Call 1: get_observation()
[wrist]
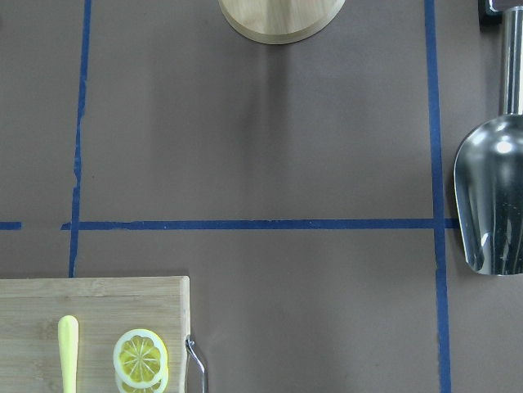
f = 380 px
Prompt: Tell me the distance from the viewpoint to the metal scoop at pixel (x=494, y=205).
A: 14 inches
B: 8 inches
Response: A: 14 inches

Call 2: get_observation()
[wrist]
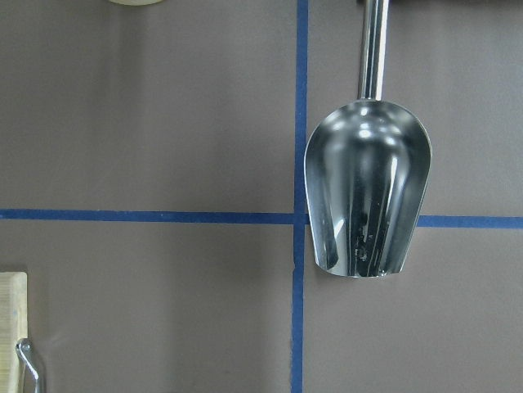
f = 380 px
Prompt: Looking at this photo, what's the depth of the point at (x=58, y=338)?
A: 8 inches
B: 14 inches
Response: B: 14 inches

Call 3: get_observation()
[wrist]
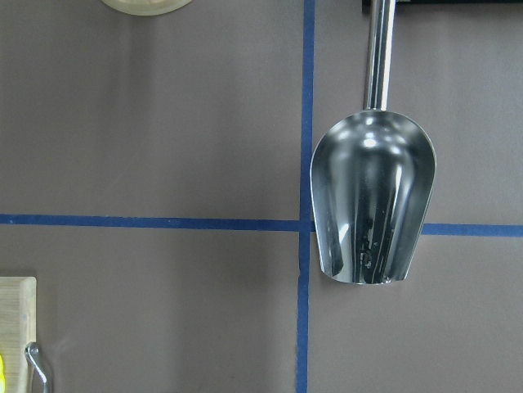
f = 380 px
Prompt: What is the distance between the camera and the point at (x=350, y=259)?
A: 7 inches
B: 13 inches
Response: B: 13 inches

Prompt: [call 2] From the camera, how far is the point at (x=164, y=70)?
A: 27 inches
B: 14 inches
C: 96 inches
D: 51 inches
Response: B: 14 inches

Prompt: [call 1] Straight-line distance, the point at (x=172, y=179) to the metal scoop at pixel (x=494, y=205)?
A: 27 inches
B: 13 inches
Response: B: 13 inches

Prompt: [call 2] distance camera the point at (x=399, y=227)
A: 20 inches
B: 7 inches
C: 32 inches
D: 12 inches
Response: D: 12 inches

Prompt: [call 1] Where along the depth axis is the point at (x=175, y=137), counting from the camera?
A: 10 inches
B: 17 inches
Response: B: 17 inches

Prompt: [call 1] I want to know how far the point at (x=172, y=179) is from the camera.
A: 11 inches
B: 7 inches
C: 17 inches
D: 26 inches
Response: C: 17 inches

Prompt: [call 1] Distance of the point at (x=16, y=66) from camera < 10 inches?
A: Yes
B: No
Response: B: No

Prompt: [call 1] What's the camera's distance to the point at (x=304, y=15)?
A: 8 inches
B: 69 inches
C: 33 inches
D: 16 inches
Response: D: 16 inches

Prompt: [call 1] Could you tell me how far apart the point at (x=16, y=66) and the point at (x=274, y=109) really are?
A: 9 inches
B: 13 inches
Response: B: 13 inches

